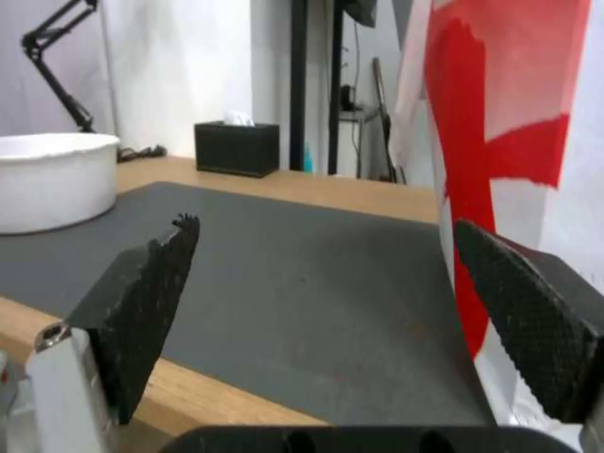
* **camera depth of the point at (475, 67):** 222 millimeters
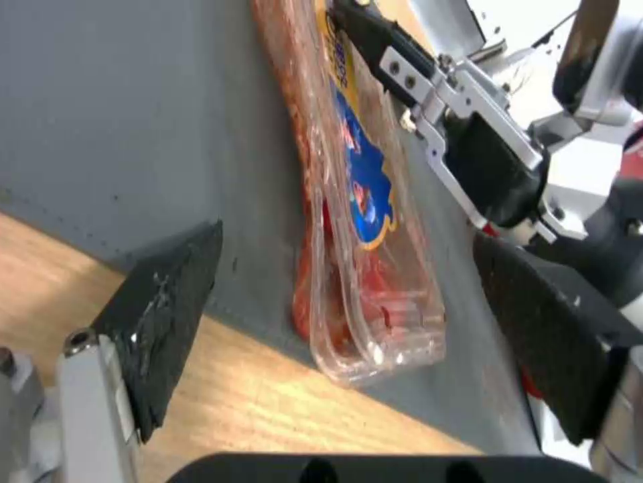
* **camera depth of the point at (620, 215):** 169 millimeters
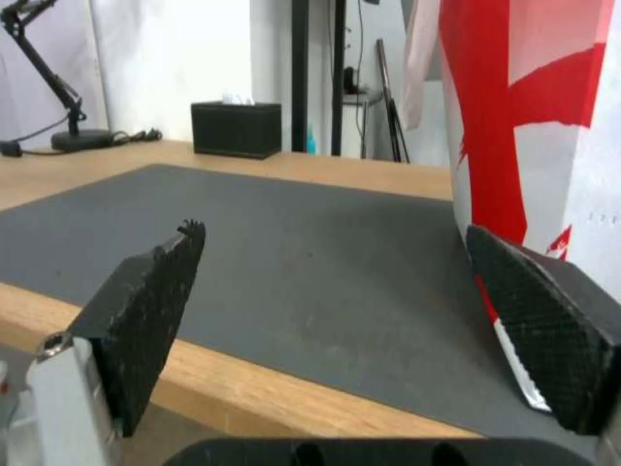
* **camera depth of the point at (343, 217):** 467 millimeters
